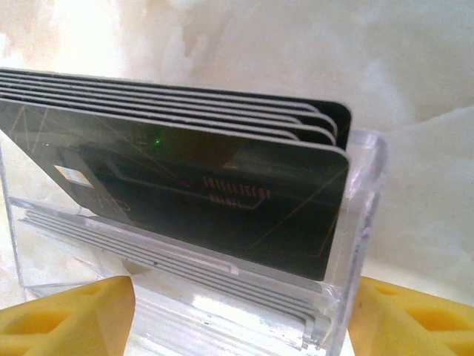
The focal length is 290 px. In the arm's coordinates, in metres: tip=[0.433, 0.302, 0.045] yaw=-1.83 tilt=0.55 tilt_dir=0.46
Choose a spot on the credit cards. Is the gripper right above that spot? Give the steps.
Credit cards: at (207, 185)
Going straight down, the gripper lands at: (266, 262)
Error right in the picture ~ 0.006 m, after correcting for the viewing angle (in raw pixels, the point is left of the landing spot)
Error up in the picture ~ 0.036 m
Picture right, in the arm's axes = (cos(yaw), sin(yaw)) = (cos(-1.83), sin(-1.83)) = (-0.256, -0.967)
Picture up, in the arm's axes = (-sin(yaw), cos(yaw)) = (0.967, -0.256)
Move = error right * picture right + error up * picture up = 0.006 * (-0.256, -0.967) + 0.036 * (0.967, -0.256) = (0.033, -0.015) m
Target = tip + move = (0.433, 0.302) + (0.033, -0.015) = (0.466, 0.287) m
Length of the move = sqrt(0.033**2 + (-0.015)**2) = 0.036 m
Lined up (within 0.02 m)? 0.036 >= 0.02, so no
